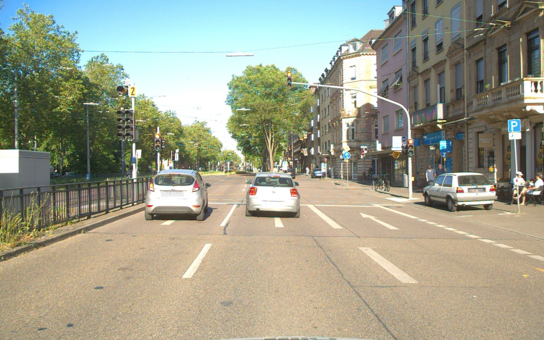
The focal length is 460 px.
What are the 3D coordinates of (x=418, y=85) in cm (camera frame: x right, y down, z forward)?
(1029, -566, 3311)

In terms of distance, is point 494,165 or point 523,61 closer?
point 523,61

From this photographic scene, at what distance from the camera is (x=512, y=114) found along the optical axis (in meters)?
19.9

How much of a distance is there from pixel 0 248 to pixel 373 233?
8091 mm

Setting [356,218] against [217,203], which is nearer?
[356,218]

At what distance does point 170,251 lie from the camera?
8336mm

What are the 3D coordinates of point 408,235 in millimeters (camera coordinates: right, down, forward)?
(3279, 1612, 11398)

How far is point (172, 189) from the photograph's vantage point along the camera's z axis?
12.9 meters

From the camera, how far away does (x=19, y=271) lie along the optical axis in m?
6.63

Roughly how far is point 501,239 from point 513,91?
10435mm

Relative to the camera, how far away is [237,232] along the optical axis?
37.4ft

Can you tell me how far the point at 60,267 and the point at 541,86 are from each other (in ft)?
60.9

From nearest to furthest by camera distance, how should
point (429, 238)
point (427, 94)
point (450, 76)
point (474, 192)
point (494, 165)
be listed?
1. point (429, 238)
2. point (474, 192)
3. point (494, 165)
4. point (450, 76)
5. point (427, 94)

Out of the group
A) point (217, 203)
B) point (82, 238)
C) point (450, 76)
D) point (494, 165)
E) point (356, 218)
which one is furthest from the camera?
point (450, 76)

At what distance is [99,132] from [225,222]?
6924 cm

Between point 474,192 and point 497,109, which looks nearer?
point 474,192

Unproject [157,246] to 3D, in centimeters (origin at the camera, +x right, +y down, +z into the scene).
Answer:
(-231, 148, 893)

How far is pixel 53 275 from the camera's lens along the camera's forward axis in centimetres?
643

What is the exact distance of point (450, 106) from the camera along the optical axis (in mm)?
27663

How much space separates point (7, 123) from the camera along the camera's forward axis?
154ft

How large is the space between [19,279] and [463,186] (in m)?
15.3

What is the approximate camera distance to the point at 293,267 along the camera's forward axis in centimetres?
729

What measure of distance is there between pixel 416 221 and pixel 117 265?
10.0 meters
